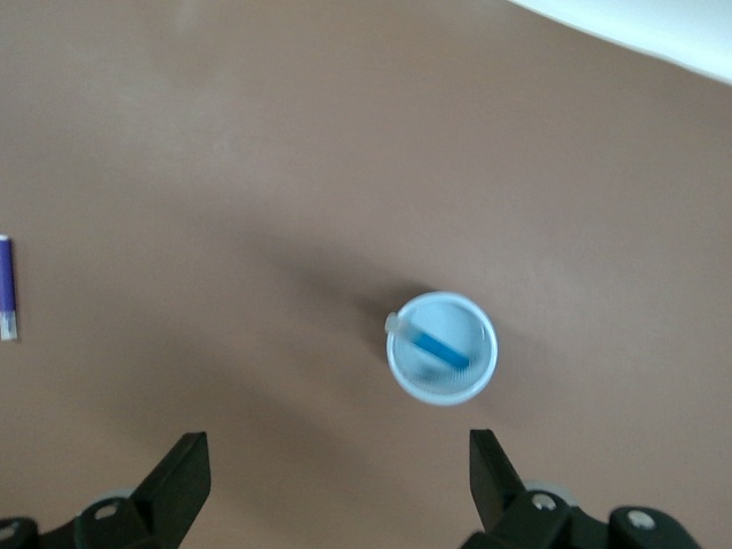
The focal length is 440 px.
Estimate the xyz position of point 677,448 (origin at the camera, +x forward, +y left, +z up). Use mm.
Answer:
(412, -290, -162)

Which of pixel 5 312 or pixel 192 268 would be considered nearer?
pixel 192 268

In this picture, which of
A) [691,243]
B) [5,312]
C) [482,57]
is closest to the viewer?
[691,243]

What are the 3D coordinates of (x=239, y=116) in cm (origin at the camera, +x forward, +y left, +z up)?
(50.4, 14.8, 18.4)

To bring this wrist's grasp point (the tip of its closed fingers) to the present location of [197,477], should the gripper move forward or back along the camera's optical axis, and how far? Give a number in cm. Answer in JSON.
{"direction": "back", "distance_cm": 2.4}

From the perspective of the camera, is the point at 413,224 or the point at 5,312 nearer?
the point at 413,224

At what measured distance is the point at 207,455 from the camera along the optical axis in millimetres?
150

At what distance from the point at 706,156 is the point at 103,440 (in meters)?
0.722

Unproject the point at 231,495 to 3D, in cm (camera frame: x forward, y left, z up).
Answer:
(50.0, 15.6, -25.0)

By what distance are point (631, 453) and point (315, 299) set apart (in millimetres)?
348

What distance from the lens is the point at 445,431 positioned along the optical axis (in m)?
0.455

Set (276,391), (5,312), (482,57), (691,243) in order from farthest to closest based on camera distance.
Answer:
(5,312) → (276,391) → (482,57) → (691,243)

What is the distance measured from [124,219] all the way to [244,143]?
0.177 metres

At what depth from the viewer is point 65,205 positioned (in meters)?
0.549

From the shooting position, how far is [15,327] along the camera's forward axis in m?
0.560

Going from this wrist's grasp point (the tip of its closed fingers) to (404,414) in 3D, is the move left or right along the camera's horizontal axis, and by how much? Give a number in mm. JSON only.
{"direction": "right", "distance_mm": 48}

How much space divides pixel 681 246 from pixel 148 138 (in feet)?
1.925

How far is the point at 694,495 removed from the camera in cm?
40.9

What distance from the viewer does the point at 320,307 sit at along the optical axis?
0.482 m

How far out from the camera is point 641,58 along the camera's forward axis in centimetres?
42.0

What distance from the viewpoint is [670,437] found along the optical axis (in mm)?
413

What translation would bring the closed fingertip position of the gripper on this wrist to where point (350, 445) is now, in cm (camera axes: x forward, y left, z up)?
(31.0, 0.9, -12.2)

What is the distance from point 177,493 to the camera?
4.90 inches

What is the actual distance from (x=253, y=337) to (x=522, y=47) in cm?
41.7

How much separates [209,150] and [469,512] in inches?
19.16

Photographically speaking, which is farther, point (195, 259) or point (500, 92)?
point (195, 259)

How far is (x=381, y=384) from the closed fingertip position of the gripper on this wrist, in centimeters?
31.1
